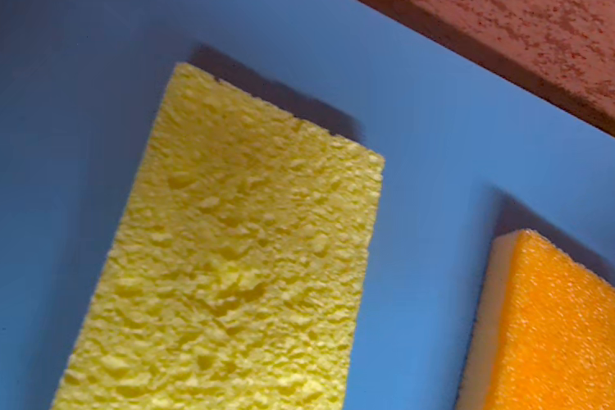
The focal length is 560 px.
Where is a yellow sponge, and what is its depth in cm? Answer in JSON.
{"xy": [199, 398], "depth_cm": 14.7}
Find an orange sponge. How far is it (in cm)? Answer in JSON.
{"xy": [549, 387], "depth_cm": 19.9}
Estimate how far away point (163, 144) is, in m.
0.161
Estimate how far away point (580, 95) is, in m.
0.362
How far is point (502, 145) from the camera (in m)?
0.250
